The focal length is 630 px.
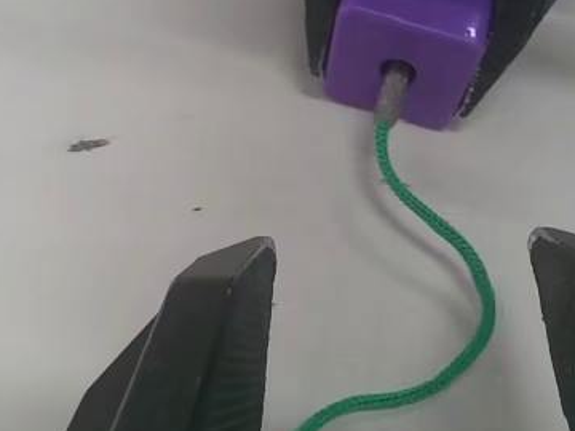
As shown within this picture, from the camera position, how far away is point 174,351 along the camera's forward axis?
2.70 inches

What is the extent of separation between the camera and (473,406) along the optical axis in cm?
10.7

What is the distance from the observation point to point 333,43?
0.132m

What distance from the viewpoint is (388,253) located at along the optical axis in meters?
0.124

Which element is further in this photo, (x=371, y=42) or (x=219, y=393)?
(x=371, y=42)

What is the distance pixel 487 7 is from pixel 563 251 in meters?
0.058

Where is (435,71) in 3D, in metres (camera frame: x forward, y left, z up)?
(0.123, -0.030, 0.029)

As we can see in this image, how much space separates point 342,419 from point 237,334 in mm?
41

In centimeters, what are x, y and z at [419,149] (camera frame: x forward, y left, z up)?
(13.7, -2.9, 1.5)

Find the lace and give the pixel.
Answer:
[486,291]

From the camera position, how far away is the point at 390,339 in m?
0.114

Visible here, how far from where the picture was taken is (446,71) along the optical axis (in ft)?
0.402

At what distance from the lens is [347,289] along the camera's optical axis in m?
0.120

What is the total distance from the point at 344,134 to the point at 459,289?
0.141 feet

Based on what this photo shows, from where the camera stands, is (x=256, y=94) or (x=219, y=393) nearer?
(x=219, y=393)

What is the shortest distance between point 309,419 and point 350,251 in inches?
1.33

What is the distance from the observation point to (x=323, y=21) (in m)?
0.133
